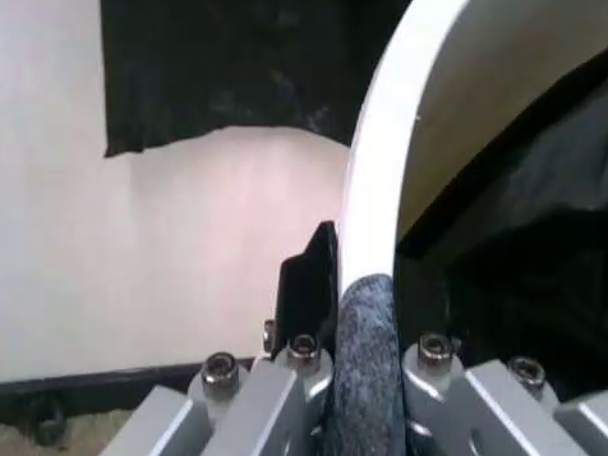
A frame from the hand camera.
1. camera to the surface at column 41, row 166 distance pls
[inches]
About 13.2 in from the camera.
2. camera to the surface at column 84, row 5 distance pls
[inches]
About 11.4 in from the camera.
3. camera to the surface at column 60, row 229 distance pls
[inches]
About 14.4 in from the camera.
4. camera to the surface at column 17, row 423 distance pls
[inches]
About 17.0 in from the camera.
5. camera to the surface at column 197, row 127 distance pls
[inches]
About 12.5 in from the camera.
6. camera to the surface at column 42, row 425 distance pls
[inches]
About 17.2 in from the camera.
